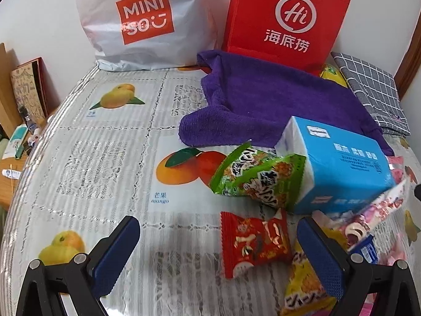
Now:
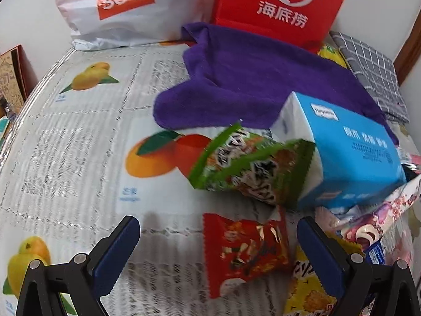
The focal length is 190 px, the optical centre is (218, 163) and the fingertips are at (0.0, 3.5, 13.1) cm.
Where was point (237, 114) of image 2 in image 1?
[246, 135]
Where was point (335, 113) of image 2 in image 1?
[327, 132]
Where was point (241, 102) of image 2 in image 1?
[250, 125]
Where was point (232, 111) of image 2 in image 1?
[242, 132]
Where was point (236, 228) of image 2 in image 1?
[246, 223]
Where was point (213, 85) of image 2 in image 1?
[226, 110]
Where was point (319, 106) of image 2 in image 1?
[314, 127]
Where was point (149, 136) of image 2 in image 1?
[175, 151]
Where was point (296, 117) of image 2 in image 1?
[294, 136]
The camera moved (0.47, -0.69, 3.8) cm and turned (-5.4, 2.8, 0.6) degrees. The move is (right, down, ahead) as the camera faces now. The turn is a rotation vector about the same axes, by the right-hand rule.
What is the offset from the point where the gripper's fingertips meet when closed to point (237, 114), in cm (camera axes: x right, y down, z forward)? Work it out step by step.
Same point in image 1: (246, 135)
Lens distortion: small
Corrected for the turn = (246, 135) rotated by (5.4, -2.8, -0.6) degrees = (237, 116)
Shift in y = 116 - 114 = 2 px, too small to triangulate
Depth by eye ≈ 17.1 cm
Right of the camera = (x - centre x) * depth / focal length = (237 - 218) * 17.1 / 190 = 1.7 cm
Down from the camera = (y - centre y) * depth / focal length = (114 - 163) * 17.1 / 190 = -4.4 cm
Offset = (right, down, depth) - fingertips = (1.7, -4.4, 17.1) - (0.0, 3.5, 13.1) = (1.7, -7.9, 4.0) cm
Between the fingers? no
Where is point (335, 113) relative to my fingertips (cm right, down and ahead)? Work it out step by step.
Same point in image 1: (327, 132)
Lens distortion: too large to triangulate
Depth by eye ≈ 14.2 cm
Right of the camera ≈ 10.4 cm
Down from the camera ≈ -4.5 cm
Offset = (right, down, depth) - fingertips = (10.4, -4.5, 14.2) - (0.0, 3.5, 13.1) = (10.4, -8.0, 1.1) cm
Between the fingers? no
